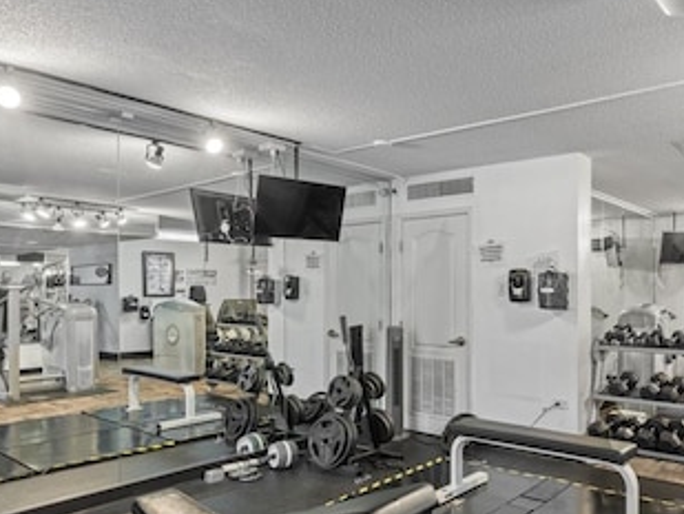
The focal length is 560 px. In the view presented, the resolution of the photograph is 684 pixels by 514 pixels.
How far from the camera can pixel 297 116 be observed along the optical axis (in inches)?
170

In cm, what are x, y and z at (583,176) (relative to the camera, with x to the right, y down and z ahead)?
(222, -73, 488)

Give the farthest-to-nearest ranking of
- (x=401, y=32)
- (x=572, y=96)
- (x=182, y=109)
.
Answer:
1. (x=182, y=109)
2. (x=572, y=96)
3. (x=401, y=32)

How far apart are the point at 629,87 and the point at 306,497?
350cm

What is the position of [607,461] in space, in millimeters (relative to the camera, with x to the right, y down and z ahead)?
(1511, 1161, 2901)

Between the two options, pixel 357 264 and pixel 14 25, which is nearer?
pixel 14 25

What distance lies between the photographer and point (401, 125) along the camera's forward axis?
437 centimetres

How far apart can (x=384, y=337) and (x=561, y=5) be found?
13.6 feet

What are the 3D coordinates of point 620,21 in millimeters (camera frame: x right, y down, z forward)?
(1325, -1107, 2536)

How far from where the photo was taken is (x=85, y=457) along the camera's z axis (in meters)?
4.62

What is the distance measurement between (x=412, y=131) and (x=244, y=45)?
1.77m

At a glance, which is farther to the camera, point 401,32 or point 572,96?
point 572,96

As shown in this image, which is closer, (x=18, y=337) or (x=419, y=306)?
(x=18, y=337)

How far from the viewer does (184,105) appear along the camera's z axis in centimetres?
418

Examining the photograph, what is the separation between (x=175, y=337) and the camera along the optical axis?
215 inches

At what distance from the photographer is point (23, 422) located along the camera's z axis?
17.2ft

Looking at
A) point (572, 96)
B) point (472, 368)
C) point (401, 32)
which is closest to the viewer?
point (401, 32)

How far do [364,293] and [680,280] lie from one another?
4.91 meters

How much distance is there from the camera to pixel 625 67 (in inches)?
120

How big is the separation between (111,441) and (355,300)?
255 cm

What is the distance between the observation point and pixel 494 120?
4.14 metres

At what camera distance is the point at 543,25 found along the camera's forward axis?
8.74ft

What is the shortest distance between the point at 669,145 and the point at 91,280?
4.83 m
